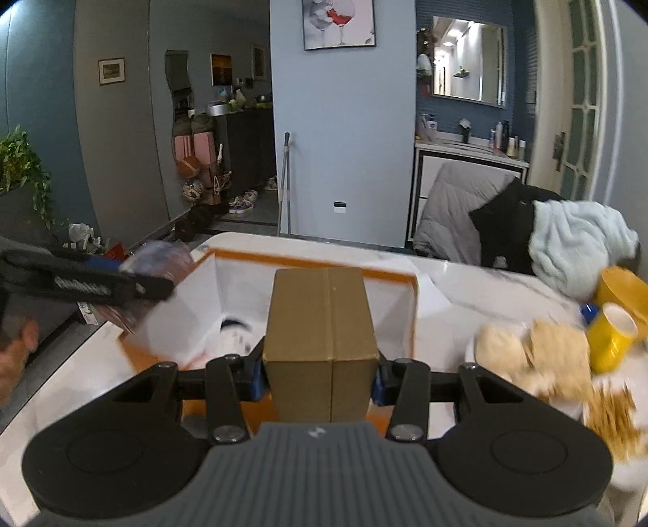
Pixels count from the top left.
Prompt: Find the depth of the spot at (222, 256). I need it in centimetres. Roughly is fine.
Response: 41 cm.

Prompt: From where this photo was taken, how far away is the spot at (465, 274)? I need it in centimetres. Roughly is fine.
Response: 55 cm.

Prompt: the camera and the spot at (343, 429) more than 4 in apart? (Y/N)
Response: N.

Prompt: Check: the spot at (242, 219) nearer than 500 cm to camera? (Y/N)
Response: Y.

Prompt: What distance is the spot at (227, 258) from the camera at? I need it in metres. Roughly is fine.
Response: 0.41 m.

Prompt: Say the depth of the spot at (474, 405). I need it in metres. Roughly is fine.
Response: 0.07 m.

